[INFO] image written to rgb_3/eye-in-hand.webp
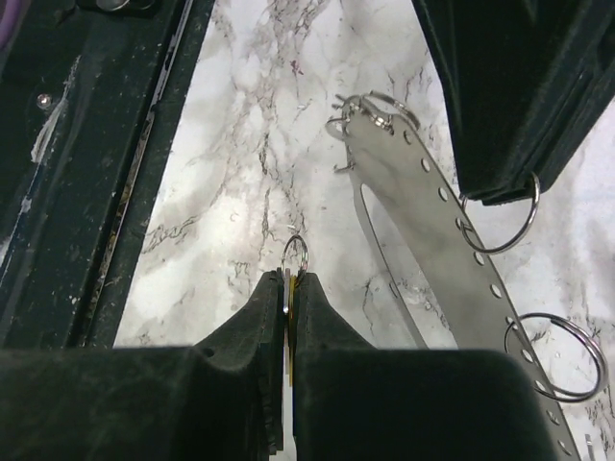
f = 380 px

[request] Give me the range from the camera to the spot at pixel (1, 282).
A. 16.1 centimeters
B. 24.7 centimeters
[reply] B.
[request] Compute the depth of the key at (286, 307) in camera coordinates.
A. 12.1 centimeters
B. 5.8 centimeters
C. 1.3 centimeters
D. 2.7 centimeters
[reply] A.
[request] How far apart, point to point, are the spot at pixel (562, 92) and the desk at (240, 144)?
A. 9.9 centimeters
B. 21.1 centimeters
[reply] B.
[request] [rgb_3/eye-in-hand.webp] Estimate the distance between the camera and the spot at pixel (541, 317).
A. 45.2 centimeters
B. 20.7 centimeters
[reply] B.
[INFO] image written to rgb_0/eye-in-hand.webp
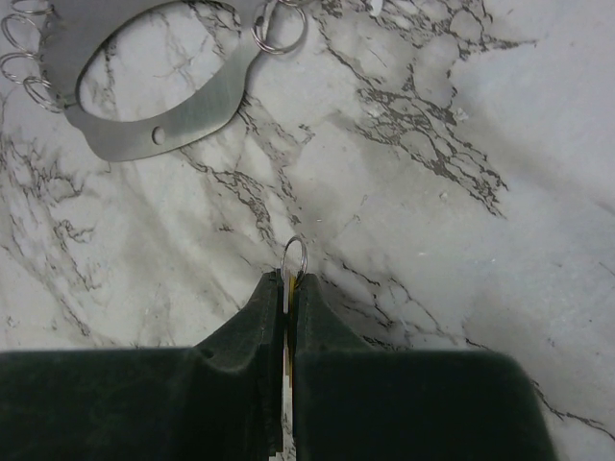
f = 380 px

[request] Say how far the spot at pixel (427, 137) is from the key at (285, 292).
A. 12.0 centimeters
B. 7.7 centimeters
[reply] B.
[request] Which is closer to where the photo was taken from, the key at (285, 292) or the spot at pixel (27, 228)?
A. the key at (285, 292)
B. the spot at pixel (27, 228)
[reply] A.
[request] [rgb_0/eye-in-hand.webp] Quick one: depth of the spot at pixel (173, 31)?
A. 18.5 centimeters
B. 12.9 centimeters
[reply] A.
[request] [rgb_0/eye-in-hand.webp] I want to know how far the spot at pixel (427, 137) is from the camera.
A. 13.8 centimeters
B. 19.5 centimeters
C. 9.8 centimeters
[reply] A.
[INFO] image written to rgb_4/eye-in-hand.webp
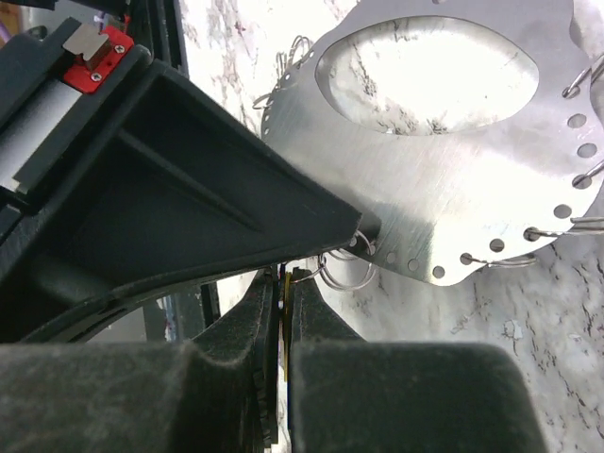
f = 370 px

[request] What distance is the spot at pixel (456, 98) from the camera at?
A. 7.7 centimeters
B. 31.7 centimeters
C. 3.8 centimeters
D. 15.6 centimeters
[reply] D.
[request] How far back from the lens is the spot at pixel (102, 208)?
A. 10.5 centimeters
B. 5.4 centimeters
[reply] A.
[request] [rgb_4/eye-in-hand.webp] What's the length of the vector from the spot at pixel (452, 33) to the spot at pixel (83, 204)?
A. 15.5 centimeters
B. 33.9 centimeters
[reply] A.
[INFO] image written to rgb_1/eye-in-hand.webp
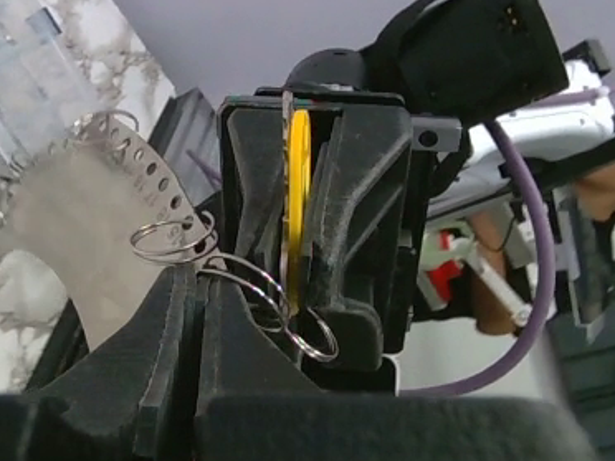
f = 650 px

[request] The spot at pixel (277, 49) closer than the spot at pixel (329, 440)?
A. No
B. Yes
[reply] A.
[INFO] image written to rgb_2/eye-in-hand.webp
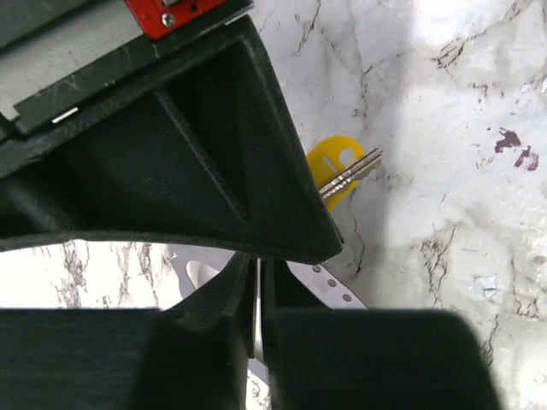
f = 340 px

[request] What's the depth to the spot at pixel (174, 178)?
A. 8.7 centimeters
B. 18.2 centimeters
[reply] A.
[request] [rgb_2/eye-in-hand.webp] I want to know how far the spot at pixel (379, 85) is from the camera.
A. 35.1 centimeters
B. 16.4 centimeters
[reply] B.
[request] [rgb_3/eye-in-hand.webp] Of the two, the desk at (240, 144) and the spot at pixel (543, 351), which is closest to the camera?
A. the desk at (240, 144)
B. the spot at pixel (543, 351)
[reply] B.
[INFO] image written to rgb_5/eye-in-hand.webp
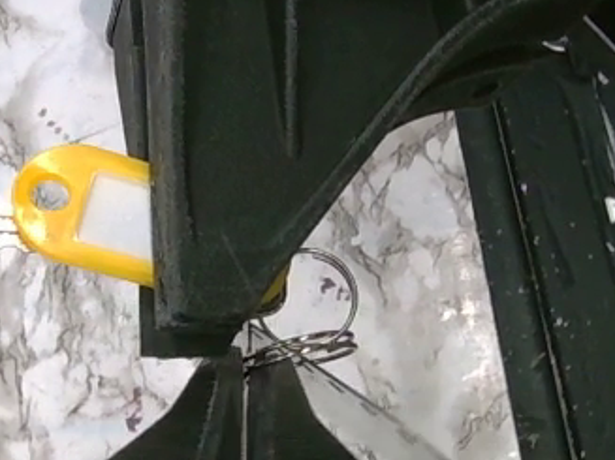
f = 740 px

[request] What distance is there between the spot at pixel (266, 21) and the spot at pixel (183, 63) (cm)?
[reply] 1.9 centimeters
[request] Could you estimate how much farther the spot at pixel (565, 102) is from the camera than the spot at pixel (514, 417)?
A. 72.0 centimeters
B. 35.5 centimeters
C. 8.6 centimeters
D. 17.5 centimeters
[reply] C.
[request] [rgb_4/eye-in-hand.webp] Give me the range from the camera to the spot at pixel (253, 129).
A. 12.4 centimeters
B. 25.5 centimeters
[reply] B.
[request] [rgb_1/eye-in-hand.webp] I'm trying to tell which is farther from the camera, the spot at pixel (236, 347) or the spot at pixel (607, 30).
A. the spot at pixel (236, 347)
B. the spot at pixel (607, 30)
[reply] B.
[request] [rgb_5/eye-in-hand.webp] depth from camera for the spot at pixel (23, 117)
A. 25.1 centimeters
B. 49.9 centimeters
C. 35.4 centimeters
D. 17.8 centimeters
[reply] B.
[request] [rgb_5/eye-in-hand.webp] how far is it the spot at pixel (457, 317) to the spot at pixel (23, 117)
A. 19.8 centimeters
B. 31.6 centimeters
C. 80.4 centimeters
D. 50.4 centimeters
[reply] B.
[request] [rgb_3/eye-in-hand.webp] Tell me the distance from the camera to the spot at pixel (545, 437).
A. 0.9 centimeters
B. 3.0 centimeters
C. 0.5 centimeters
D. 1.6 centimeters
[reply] B.
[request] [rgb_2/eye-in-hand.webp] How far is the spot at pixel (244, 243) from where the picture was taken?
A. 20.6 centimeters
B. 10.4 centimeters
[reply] B.
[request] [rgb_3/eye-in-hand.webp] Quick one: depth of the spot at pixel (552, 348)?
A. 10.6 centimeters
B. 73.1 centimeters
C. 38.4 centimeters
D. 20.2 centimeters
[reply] D.
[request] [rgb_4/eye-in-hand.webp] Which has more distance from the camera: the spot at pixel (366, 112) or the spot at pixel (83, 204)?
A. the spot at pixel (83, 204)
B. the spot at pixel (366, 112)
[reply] B.
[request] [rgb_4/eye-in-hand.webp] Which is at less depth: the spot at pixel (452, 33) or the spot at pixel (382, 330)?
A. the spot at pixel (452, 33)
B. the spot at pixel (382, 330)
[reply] A.
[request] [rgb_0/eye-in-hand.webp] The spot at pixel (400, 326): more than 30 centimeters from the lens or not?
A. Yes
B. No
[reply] B.
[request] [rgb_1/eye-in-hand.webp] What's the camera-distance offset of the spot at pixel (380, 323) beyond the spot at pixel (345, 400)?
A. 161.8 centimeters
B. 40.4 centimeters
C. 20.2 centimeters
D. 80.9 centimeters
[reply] C.
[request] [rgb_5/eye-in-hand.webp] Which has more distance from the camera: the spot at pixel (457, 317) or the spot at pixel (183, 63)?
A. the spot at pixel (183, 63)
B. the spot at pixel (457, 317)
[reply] B.
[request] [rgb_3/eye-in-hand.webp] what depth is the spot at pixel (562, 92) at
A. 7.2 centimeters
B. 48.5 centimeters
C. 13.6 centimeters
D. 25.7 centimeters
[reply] A.
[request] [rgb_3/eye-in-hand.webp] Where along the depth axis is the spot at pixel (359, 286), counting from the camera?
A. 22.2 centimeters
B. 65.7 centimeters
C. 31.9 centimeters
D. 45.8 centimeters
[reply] A.
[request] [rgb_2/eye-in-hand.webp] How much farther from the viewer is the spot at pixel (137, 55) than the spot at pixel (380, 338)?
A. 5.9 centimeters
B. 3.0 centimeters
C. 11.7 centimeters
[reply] B.
